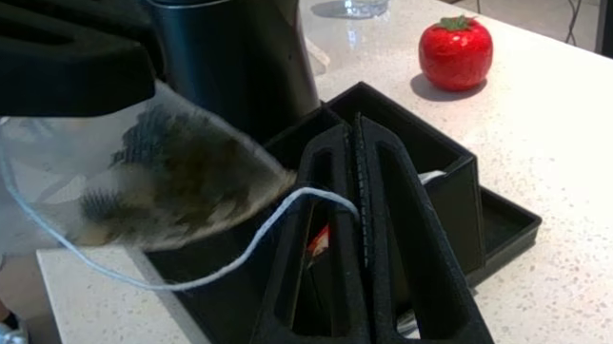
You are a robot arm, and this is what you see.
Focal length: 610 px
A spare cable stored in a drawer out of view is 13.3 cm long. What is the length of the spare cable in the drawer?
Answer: 13.3 cm
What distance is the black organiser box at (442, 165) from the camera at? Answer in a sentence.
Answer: The estimated depth of the black organiser box at (442, 165) from the camera is 40.0cm.
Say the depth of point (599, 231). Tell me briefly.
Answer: The camera is separated from point (599, 231) by 44.8cm.
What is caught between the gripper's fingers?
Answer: The gripper is holding a thin, pale string.
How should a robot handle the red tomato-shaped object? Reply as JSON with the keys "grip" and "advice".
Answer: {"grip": "gentle", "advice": "Close the fingers around its rounded sides and lift slowly so it doesn't slip or roll."}
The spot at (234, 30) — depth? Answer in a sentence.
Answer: From where the picture was taken, the spot at (234, 30) is about 47.7cm away.
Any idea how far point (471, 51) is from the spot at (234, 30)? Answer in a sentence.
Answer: The real-world distance between point (471, 51) and the spot at (234, 30) is approximately 26.0cm.
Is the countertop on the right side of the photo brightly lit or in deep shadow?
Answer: It is brightly lit.
